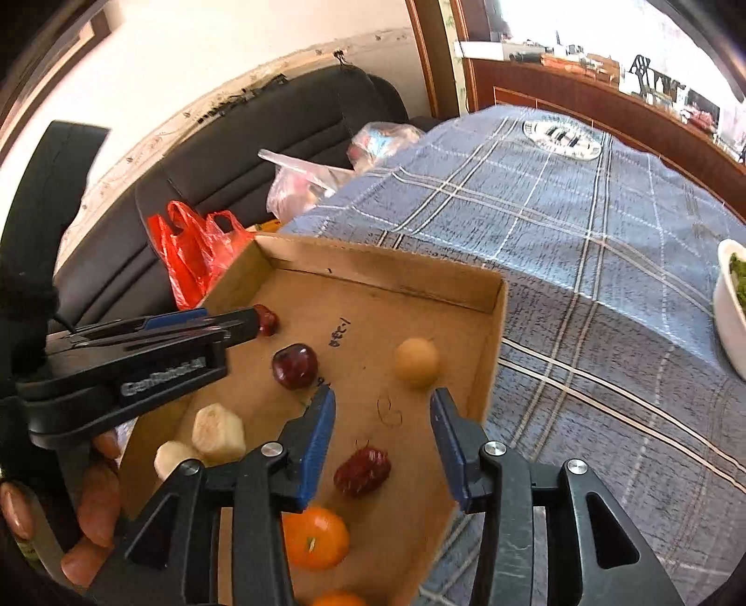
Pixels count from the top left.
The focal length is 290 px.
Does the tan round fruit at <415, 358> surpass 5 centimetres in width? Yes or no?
No

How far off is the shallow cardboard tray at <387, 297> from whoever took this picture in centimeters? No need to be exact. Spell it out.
Twenty centimetres

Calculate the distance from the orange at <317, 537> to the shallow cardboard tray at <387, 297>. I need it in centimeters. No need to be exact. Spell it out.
Sixteen centimetres

